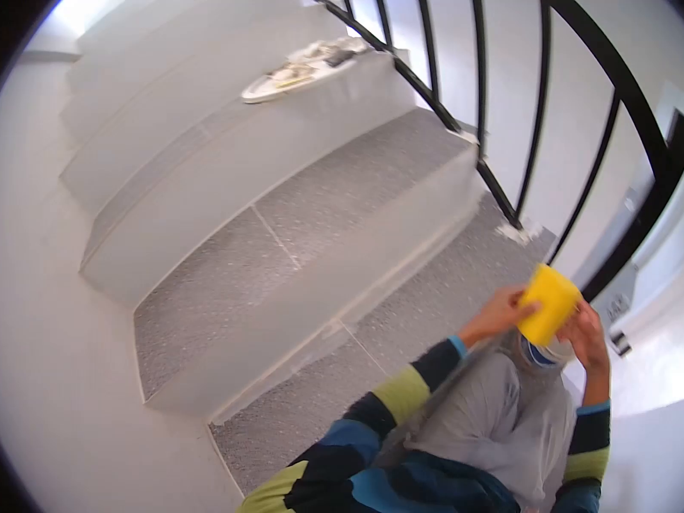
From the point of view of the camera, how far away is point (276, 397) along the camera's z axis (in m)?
0.538

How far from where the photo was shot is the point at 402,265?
0.624 metres

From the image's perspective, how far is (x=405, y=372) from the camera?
387mm

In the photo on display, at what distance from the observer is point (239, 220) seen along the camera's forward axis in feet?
1.954

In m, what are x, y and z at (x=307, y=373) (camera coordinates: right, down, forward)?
(-0.083, 0.267, 0.555)

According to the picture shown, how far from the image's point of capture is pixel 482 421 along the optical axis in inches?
17.44

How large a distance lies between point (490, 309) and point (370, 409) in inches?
9.86

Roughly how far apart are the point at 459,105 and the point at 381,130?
0.739 ft

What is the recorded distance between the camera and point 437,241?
650 mm

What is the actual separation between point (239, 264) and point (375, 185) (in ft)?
1.070

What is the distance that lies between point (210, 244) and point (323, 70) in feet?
1.630

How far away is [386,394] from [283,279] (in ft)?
0.873

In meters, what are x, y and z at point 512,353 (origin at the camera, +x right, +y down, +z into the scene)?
(0.495, 0.281, 0.612)

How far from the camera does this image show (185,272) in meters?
0.554

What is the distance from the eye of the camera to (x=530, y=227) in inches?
23.35

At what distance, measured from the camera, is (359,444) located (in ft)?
0.924

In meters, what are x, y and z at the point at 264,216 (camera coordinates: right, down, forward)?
(-0.176, -0.092, 0.576)
